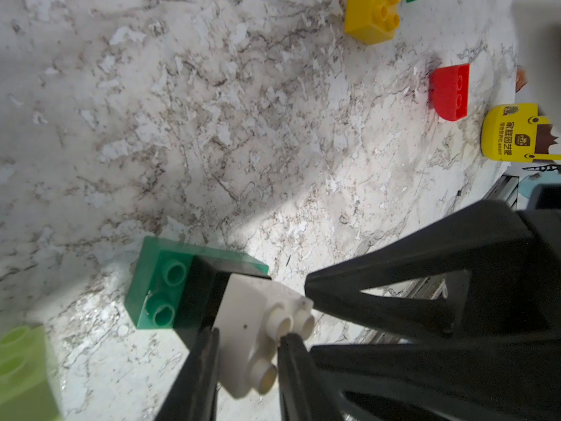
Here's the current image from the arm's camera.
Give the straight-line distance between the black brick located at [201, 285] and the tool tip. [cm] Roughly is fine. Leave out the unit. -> 3
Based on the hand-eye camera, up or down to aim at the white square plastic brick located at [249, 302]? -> up
